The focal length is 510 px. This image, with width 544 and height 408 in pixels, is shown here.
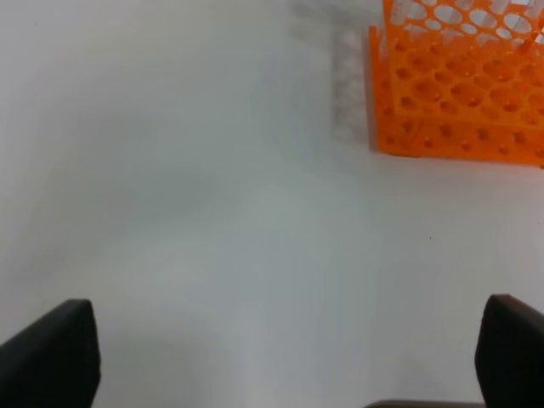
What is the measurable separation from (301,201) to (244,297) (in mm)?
102

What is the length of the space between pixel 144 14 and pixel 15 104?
0.539ft

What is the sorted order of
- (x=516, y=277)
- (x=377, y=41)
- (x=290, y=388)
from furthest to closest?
(x=377, y=41)
(x=516, y=277)
(x=290, y=388)

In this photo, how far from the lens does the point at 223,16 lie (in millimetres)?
552

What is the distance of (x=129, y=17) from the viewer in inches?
21.00

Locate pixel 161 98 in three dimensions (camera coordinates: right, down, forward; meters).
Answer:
(-0.105, -0.101, 0.482)

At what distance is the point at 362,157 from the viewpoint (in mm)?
478

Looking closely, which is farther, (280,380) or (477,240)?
(477,240)

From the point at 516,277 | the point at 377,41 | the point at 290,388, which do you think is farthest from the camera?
the point at 377,41

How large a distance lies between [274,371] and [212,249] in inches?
4.16

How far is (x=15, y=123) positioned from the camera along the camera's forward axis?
44.8 cm

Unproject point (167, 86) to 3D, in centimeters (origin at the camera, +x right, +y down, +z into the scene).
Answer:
(-10.1, -11.4, 49.1)

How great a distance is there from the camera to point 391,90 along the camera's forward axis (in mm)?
462

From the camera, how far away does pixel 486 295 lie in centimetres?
41.9

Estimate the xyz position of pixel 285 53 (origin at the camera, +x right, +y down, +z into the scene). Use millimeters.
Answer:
(11, -158, 535)

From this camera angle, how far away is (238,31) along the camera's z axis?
0.54 m

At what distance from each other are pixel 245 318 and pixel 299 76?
0.26m

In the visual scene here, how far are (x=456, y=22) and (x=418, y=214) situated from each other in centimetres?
21.3

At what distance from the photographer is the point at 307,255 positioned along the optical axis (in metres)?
0.42

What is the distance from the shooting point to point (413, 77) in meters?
0.46

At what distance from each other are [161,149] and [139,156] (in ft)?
0.07

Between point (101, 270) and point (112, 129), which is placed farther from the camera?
point (112, 129)
